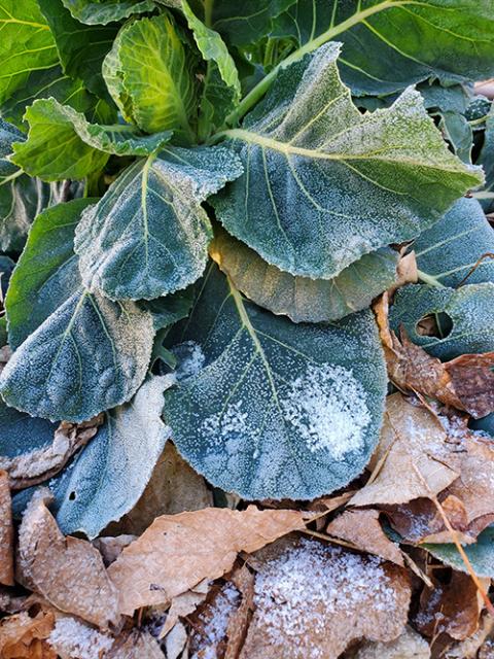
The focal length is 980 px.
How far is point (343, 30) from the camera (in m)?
0.66
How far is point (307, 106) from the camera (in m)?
0.56
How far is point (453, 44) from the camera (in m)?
0.63
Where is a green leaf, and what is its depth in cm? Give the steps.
Position in the image: (334, 173)
Edges: (211, 200), (477, 169)
Size in the image = sqrt((477 - 211)^2 + (200 - 169)^2) = 268 px
Actual size ≈ 15.1 cm
Depth = focal length * actual size / size in the image = 980 * 15.1 / 268 = 55.2 cm
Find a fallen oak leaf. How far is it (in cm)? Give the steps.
Position in the image: (192, 551)
Edges: (114, 584), (300, 512)
Size in the image = sqrt((300 - 114)^2 + (584 - 512)^2) = 199 px
Actual size ≈ 10.8 cm
Depth = focal length * actual size / size in the image = 980 * 10.8 / 199 = 53.2 cm
